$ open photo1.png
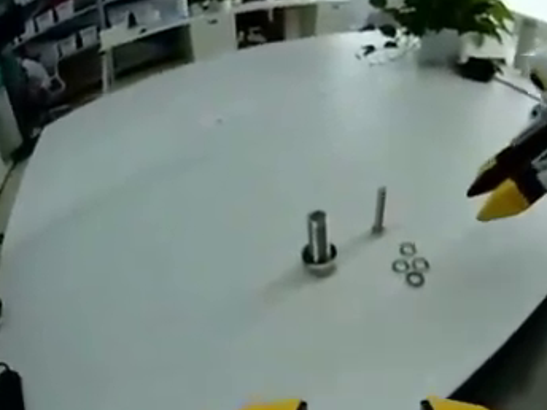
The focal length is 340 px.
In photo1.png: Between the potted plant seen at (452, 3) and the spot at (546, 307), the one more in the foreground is the spot at (546, 307).
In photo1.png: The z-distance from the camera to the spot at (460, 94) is 69 centimeters.
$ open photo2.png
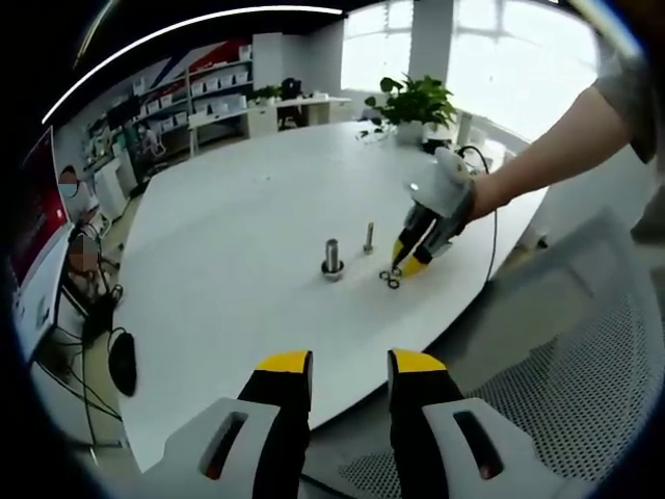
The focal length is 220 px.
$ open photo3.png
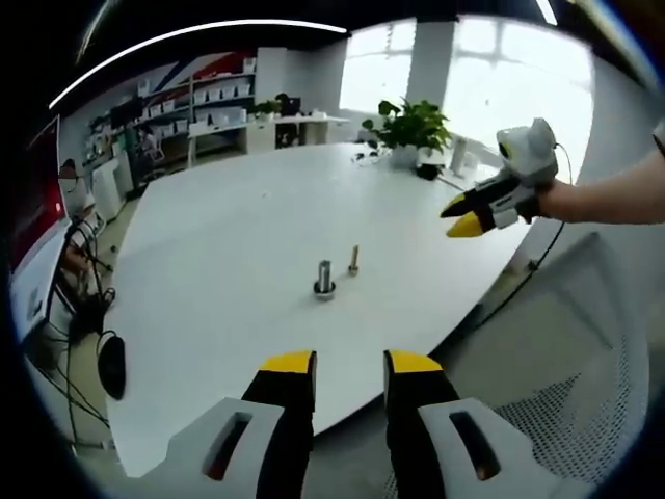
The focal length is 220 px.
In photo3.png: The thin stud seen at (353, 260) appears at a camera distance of 39 centimeters.
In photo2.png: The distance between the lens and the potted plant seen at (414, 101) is 75 centimeters.
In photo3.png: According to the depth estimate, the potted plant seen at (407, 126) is 84 centimeters from the camera.
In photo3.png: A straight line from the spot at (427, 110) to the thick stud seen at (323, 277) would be 93 centimeters long.
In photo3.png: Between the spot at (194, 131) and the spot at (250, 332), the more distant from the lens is the spot at (194, 131).
